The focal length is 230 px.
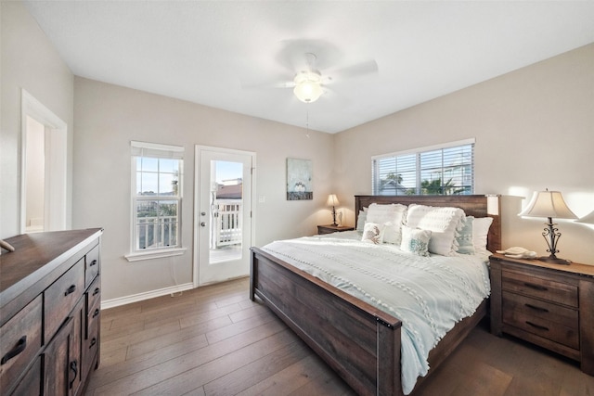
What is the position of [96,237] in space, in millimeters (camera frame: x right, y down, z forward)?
(-1382, 274, 1571)

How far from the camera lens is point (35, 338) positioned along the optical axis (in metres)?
0.84

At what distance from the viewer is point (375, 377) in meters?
1.34

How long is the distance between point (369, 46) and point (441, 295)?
2.11 m

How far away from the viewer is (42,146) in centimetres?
249

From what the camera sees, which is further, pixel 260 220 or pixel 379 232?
pixel 260 220

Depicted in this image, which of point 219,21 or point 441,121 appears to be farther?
point 441,121

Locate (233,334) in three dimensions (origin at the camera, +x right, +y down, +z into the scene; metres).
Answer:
(-0.60, 1.28, 2.14)

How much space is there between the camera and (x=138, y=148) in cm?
286

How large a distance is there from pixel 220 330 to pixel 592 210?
11.7 ft

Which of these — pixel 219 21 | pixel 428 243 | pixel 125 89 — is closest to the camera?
pixel 219 21

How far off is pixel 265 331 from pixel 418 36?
2.96m

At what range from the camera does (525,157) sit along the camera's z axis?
2398 mm

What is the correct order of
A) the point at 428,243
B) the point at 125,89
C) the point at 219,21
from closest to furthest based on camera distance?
1. the point at 219,21
2. the point at 428,243
3. the point at 125,89

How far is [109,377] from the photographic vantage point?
164 centimetres

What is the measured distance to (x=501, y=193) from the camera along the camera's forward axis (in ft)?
8.44

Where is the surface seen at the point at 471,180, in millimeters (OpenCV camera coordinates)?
(2181, -221, 2863)

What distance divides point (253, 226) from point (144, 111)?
2.17 meters

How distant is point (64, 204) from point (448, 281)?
3.57m

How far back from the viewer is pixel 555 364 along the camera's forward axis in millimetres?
1758

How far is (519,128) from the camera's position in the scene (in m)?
2.44

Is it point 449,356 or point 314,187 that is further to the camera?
point 314,187

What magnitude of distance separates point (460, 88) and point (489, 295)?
2.40 m
